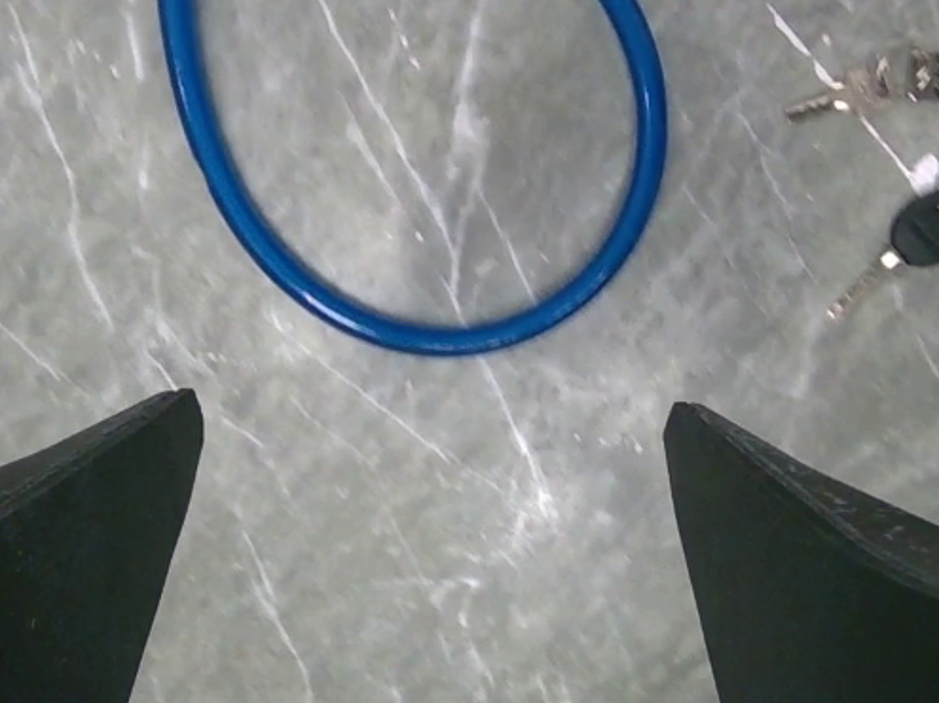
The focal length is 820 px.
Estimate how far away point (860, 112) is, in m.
0.31
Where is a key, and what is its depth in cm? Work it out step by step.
Position in the image: (860, 91)
Endpoints: (795, 120), (890, 77)
Span in pixels = √((890 - 795)² + (120 - 77)²) = 104 px
Actual span ≈ 3.8 cm
Distance from the camera = focal length · actual span / span in pixels = 820 · 3.8 / 104 = 30.0 cm
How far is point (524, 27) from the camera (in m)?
0.31
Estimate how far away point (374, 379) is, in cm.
34.3
